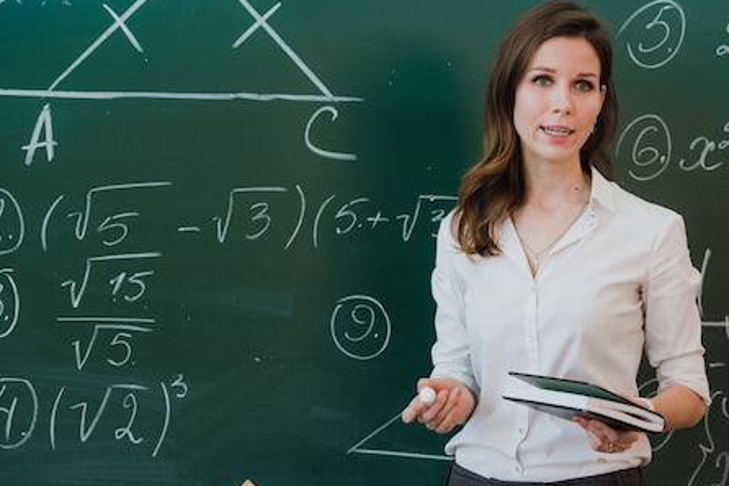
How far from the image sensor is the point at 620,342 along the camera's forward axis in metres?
1.60

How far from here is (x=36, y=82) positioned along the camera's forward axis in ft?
7.76

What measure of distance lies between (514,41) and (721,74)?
921 mm

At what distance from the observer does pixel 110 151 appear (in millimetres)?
2371

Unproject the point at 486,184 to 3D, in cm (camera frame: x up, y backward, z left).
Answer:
(10, -173, -20)

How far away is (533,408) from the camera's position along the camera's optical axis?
1.50 meters

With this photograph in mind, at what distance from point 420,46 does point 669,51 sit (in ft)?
1.89

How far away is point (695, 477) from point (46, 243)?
1575mm

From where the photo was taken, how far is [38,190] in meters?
2.37

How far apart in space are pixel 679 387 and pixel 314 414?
102cm

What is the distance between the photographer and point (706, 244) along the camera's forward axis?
7.80ft

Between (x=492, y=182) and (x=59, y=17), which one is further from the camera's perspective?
(x=59, y=17)

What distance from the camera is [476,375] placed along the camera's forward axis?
5.68 ft

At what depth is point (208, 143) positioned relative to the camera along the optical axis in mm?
2381

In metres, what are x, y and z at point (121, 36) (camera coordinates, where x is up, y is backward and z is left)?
(0.46, -2.38, 0.54)

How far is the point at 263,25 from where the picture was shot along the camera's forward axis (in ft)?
7.81

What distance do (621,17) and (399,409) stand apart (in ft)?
3.42

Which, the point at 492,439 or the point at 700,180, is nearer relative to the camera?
the point at 492,439

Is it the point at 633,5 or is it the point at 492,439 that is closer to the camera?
the point at 492,439

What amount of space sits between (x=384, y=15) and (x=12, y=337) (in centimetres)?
111

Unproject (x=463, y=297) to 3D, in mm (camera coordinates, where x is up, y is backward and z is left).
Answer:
(-91, -1751, -167)
